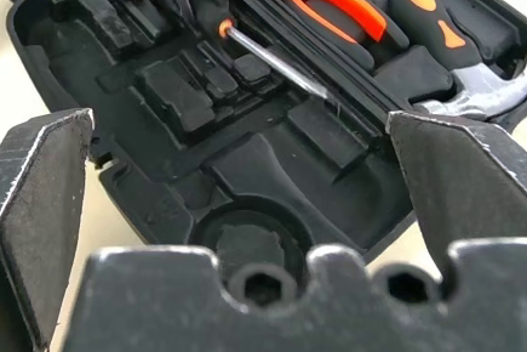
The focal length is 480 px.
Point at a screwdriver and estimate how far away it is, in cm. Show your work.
Position in the image: (228, 30)
Endpoints: (221, 25), (330, 101)
Apparent span = sqrt((330 - 221)^2 + (101 - 25)^2) = 133 px
Real span ≈ 7.9 cm
Depth = focal length * real span / apparent span = 480 * 7.9 / 133 = 28.5 cm
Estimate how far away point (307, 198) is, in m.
0.237
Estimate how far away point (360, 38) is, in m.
0.315
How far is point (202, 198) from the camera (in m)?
0.241
